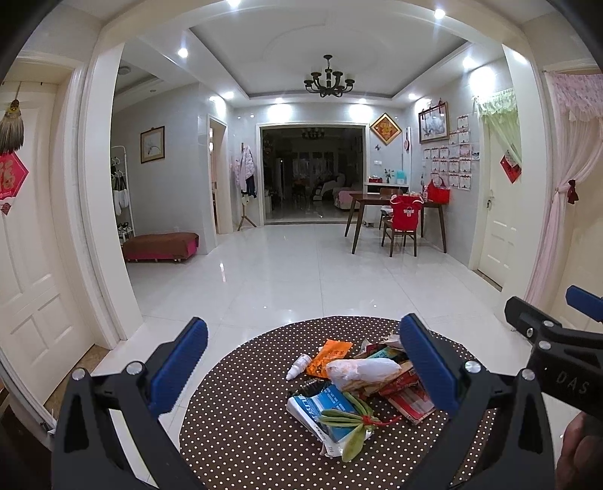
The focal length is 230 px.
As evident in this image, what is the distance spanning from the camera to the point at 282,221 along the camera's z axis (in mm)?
5108

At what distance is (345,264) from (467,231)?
1723 millimetres

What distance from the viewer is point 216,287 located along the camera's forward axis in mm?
2275

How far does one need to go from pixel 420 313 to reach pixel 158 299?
8.016 ft

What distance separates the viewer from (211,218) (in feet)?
11.214

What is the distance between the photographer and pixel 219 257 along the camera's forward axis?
309.2 centimetres

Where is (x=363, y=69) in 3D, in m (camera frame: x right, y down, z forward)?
(0.908, -2.811, 2.669)

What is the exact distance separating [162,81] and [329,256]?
11.536 feet

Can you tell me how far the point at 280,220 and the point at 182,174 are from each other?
254.7cm

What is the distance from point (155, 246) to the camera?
2.868m

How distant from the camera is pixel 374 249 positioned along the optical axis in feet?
10.797

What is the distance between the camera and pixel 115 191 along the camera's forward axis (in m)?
2.702

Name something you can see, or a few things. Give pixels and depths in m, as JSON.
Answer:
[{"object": "polka-dot table", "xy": [234, 422], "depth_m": 0.282}]

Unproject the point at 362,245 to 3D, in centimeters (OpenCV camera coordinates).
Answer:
(88.4, -11.6, 342.8)

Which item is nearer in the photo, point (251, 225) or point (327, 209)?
point (251, 225)

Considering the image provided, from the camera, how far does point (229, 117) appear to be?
3901 millimetres

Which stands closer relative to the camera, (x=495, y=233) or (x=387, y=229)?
(x=495, y=233)

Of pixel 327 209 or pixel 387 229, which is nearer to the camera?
pixel 387 229
